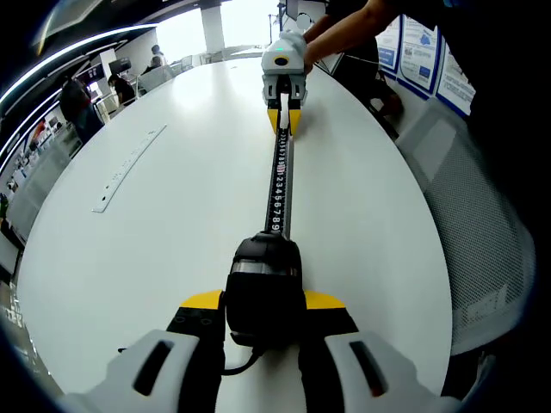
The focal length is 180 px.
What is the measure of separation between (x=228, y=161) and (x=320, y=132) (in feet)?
0.638

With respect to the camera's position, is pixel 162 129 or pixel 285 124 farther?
pixel 162 129

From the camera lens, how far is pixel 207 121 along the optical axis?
15.25 inches

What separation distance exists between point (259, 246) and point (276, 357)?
117 mm

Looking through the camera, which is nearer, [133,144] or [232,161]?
[232,161]

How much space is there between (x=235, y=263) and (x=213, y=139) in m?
0.301

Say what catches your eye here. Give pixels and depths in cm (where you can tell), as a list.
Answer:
- case (264, 288): 8.7 cm
- mesh chair (482, 233)

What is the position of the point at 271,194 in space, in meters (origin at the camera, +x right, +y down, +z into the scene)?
(0.002, -0.018, 0.230)

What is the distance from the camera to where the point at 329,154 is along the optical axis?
0.292 metres

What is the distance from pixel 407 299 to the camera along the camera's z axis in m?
0.145

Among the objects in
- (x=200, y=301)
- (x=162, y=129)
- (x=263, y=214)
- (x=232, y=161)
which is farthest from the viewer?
(x=162, y=129)

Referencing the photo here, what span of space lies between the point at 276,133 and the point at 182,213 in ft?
0.679

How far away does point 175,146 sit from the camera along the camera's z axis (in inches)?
12.95

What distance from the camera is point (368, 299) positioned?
15.3 cm

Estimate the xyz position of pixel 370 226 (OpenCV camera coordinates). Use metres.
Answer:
(0.129, 0.023, 0.206)

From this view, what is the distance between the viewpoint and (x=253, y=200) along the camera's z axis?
0.769 ft

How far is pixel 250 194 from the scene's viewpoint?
0.241m

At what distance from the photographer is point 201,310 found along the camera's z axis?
0.082 meters
